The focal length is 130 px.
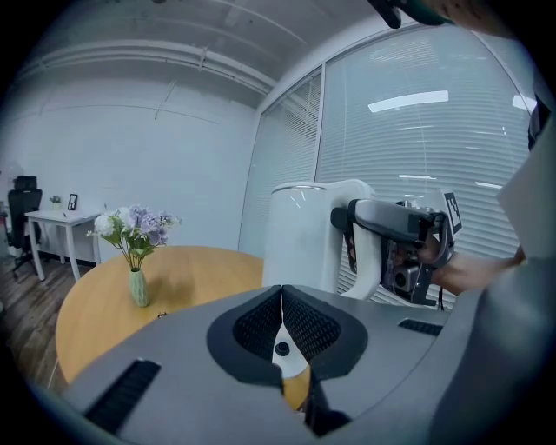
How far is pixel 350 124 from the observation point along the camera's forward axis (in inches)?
22.31

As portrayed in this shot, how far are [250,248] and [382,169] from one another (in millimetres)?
1307

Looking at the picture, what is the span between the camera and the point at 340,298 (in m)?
0.08

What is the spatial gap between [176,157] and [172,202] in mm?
564

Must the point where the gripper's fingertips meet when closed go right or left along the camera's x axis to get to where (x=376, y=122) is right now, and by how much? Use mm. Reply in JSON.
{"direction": "right", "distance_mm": 464}

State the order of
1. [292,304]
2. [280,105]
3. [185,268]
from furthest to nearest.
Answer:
[280,105] > [185,268] > [292,304]

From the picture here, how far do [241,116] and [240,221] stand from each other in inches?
61.47

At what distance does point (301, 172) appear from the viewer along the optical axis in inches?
34.03

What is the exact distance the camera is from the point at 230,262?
2.396 feet

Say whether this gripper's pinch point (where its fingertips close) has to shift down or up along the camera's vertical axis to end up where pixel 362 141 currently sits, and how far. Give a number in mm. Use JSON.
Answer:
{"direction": "up", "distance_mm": 453}

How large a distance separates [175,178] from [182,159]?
255 mm

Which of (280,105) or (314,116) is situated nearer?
(314,116)

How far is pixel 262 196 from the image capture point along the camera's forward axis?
4.209 ft

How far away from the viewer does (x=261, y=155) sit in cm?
142.6

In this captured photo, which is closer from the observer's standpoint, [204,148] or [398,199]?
[398,199]

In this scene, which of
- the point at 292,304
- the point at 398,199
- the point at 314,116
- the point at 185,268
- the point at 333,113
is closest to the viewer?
the point at 292,304

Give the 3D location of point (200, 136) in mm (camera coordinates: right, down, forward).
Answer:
(-1019, -1115, 1386)

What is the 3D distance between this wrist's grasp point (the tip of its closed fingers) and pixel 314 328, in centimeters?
4.8

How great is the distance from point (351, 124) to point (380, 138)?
20.2 centimetres

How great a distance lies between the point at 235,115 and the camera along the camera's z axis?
1.57 meters

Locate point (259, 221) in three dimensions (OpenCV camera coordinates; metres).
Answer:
(-0.190, -0.010, 1.294)

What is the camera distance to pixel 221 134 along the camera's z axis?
1.51m

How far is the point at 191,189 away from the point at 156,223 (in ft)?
4.73

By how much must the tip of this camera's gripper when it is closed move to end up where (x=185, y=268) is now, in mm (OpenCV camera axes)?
(-461, 175, 433)

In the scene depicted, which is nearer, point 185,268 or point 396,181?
point 396,181

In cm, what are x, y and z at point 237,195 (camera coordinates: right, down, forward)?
(-54.0, -35.9, 167.3)

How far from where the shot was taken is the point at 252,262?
78.1 cm
